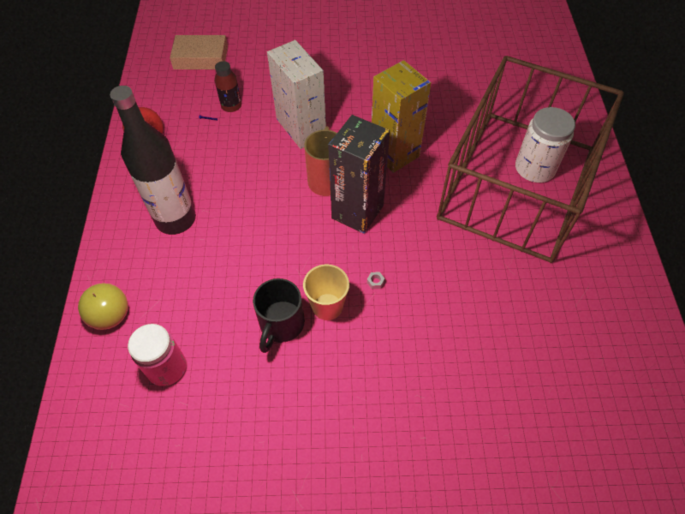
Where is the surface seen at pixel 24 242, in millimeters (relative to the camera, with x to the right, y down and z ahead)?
(-1005, -45, 1846)

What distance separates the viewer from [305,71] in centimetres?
103.0

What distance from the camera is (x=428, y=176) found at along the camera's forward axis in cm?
112.1

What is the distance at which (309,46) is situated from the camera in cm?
132.1

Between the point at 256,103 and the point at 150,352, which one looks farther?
the point at 256,103

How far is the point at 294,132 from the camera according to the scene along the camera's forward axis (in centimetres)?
113.9

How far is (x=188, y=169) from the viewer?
113.6 cm

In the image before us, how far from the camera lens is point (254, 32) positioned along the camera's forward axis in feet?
4.425

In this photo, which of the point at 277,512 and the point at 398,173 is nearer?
the point at 277,512

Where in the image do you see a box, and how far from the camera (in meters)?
(358, 172), 0.918 meters

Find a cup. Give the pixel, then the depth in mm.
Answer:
(326, 290), 978 mm

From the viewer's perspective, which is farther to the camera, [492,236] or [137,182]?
[492,236]

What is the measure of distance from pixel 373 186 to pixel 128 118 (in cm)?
39.2

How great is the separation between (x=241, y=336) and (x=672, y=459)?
2.197ft

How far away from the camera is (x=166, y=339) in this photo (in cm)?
83.7

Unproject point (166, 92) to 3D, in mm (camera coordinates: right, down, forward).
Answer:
(-376, -352, 1248)

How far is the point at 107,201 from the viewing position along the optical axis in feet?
3.597

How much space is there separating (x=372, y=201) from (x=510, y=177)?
0.297 metres

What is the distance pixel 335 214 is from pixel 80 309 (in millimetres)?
449
